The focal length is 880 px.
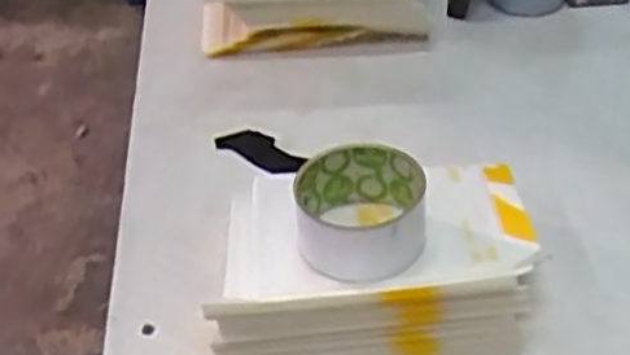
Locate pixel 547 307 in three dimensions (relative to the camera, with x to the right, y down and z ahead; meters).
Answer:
(0.151, 0.084, 0.560)

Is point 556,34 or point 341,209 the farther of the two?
point 556,34

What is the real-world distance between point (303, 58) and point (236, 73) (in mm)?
69

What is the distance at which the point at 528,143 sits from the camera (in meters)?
0.712

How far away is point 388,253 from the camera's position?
53.5 centimetres

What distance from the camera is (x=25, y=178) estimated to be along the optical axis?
2.168 meters

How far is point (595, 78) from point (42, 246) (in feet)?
4.769

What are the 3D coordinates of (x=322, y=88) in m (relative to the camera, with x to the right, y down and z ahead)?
(0.007, -0.083, 0.823)

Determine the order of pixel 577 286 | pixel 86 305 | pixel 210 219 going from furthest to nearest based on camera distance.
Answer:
pixel 86 305
pixel 210 219
pixel 577 286

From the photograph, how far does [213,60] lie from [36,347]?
36.21 inches

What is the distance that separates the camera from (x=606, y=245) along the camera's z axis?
61.3 cm

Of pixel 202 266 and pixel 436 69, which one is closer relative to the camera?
pixel 202 266

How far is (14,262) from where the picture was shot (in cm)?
188.1

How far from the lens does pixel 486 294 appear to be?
0.487 m

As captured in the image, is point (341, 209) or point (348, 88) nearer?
point (341, 209)

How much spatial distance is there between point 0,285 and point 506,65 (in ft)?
4.299

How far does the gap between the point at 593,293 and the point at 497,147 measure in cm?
17.8

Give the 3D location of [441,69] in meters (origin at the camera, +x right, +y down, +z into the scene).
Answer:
(0.120, -0.103, 0.835)

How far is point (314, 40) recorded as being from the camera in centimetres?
91.4

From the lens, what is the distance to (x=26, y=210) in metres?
2.035

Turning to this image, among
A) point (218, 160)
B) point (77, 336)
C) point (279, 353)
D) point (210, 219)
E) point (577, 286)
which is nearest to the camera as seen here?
point (279, 353)

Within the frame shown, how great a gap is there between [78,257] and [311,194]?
1405 millimetres

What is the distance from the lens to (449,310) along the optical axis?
491 millimetres
